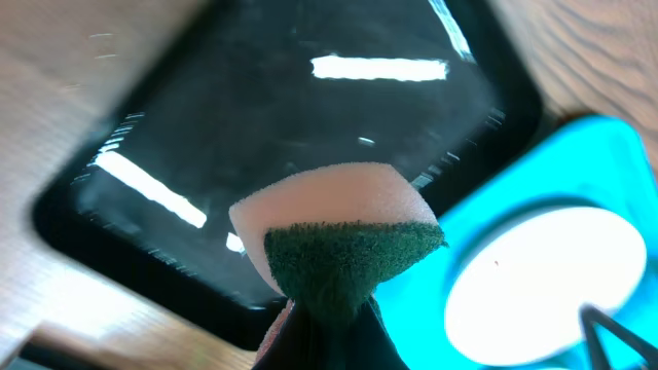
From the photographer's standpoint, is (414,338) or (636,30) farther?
(414,338)

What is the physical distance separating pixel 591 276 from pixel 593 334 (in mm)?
60

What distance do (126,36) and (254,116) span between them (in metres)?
0.08

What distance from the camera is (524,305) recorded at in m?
0.33

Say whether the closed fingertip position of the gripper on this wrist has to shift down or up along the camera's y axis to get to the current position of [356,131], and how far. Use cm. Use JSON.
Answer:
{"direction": "up", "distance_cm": 7.1}

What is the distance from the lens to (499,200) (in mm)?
272

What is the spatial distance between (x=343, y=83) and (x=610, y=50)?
0.19 meters

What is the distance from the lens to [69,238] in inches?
7.96

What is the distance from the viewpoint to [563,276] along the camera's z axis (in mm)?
317

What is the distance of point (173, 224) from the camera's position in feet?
0.78

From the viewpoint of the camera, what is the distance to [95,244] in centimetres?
21.4

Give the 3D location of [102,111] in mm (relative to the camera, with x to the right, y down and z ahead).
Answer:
(-138, -45, 200)

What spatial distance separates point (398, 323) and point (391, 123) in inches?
7.92

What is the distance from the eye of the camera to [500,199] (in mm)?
271

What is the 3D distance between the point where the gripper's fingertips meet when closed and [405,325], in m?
0.26

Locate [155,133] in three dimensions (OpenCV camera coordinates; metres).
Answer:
(-0.109, -0.033, 0.207)

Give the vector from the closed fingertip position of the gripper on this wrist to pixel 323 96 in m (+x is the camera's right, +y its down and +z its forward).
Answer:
(-0.004, -0.091, 0.117)

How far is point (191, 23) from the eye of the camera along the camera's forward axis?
185 mm

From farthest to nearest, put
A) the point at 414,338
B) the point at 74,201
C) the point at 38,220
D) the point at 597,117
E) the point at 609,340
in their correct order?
the point at 609,340 > the point at 414,338 > the point at 597,117 > the point at 74,201 > the point at 38,220

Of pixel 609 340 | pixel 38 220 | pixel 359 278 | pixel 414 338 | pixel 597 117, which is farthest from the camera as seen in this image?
pixel 609 340

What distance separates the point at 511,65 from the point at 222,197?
203 millimetres

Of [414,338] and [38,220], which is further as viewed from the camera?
[414,338]

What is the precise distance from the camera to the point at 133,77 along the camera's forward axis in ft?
0.64

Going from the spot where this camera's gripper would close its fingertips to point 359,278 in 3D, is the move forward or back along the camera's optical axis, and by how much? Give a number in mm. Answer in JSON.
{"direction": "back", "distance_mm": 19}

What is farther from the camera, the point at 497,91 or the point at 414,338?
the point at 414,338

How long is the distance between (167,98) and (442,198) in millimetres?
189

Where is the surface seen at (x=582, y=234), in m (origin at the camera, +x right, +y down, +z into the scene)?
(0.223, 0.043, 0.293)
